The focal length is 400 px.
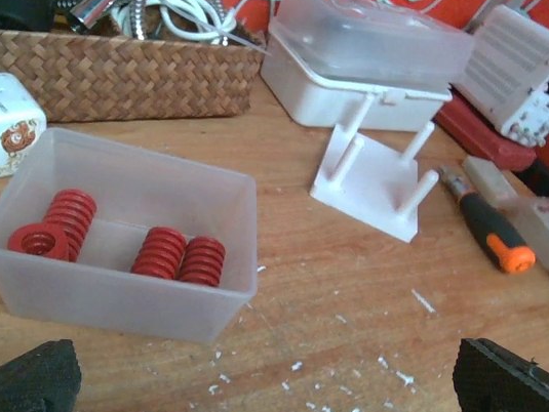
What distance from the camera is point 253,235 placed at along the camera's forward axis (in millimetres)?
250

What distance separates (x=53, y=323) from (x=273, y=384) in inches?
5.69

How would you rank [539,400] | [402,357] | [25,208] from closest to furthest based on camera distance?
1. [539,400]
2. [25,208]
3. [402,357]

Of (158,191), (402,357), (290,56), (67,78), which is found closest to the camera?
(158,191)

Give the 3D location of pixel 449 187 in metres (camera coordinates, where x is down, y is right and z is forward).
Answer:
(-0.025, 0.233, 0.538)

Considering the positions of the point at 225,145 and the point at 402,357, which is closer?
the point at 402,357

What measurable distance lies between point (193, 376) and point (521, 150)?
631mm

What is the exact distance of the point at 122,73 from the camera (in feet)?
1.183

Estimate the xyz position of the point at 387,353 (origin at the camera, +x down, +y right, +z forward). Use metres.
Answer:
(0.116, 0.089, 0.312)

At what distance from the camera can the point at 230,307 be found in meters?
0.225

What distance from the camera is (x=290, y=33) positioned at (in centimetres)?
51.3

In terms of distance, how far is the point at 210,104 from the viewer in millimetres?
434

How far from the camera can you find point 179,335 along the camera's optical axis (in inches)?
9.94

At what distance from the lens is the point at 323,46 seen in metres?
0.469

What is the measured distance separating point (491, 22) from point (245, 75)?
0.505 metres

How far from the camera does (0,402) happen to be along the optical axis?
6.6 cm

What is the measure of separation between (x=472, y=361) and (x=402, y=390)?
0.236m

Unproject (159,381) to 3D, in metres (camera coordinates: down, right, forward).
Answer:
(0.107, -0.070, 0.236)

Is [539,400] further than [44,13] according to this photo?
No

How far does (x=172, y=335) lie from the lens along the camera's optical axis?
0.827 ft

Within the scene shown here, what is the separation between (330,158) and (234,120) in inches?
4.86

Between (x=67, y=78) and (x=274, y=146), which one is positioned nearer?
(x=67, y=78)

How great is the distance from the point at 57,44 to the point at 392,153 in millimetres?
396
